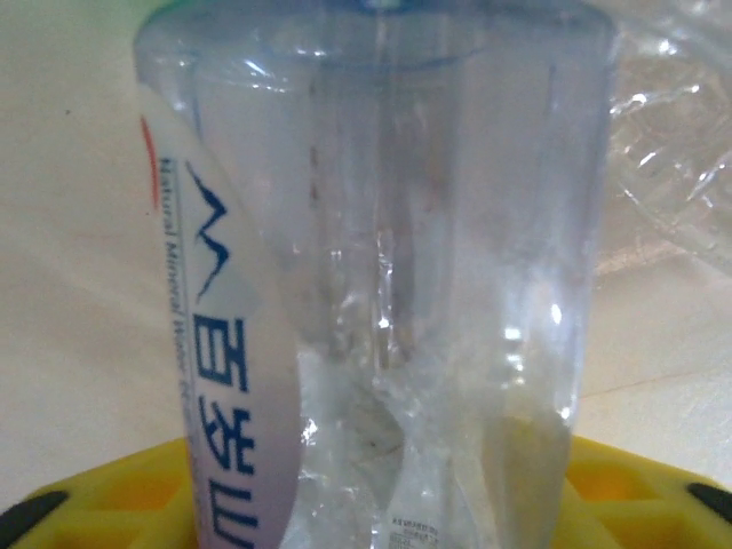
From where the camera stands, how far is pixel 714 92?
0.08 metres

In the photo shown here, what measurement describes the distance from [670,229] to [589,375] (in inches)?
1.35

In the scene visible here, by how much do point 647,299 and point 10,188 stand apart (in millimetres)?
129

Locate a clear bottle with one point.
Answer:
(389, 263)

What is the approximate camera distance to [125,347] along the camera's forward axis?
0.313 ft

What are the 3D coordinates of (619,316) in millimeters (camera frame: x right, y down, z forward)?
(53, 9, 93)

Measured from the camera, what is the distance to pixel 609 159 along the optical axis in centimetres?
8.5

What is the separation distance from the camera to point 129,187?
0.282ft

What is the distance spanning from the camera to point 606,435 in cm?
10.1

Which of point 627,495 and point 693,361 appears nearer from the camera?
point 627,495

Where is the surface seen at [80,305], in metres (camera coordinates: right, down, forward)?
(-0.060, 0.007, 0.093)

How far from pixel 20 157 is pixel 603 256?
4.53 inches

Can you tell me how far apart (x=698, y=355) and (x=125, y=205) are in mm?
123

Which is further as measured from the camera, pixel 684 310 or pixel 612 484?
pixel 684 310

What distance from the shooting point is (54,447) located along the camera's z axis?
0.336 feet

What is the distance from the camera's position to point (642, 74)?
0.08m

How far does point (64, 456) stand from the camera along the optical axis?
103 mm

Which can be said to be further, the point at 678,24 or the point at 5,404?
the point at 5,404
